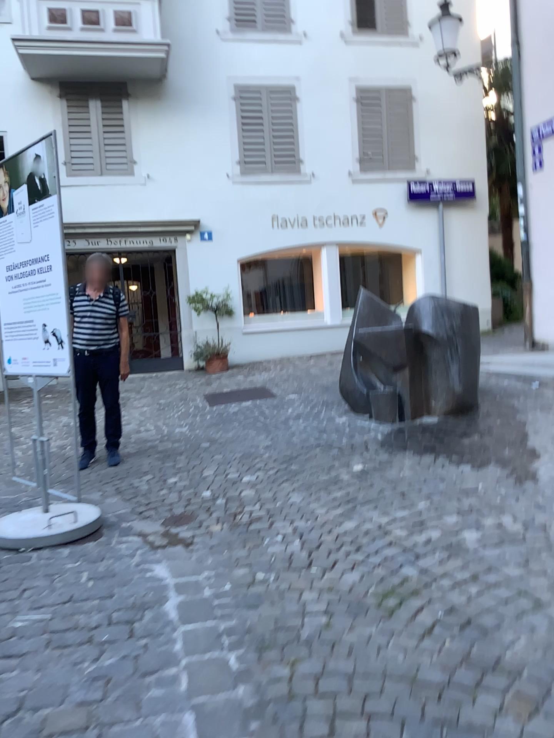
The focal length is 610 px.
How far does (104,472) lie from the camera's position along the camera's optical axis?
485cm

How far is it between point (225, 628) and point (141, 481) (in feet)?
7.55

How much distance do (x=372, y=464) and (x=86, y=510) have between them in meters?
1.93

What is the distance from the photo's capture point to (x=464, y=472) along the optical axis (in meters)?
3.91

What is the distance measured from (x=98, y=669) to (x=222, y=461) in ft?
8.79

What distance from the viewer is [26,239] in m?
3.73

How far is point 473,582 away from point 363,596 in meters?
0.47

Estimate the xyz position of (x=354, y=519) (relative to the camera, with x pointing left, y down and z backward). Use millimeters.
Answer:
(-437, 874, -3379)

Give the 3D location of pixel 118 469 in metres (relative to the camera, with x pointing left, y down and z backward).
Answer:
(1.27, 0.88, -4.91)

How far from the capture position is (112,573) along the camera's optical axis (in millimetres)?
2984

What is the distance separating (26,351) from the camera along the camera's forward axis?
3.79m

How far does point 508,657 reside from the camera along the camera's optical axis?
2.06 m

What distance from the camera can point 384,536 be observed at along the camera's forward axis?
3.12 m

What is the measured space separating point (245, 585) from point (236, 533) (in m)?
0.64

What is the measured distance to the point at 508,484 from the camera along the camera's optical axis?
143 inches

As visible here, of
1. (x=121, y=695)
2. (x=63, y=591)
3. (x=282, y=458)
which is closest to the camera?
(x=121, y=695)

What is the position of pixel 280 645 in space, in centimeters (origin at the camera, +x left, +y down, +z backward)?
(-2, 105, -226)

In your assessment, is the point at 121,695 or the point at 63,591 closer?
the point at 121,695

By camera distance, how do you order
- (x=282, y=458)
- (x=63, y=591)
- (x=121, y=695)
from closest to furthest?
1. (x=121, y=695)
2. (x=63, y=591)
3. (x=282, y=458)

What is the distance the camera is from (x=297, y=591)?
266 centimetres

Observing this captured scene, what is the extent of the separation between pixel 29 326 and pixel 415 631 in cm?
285

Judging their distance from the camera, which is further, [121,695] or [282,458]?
[282,458]
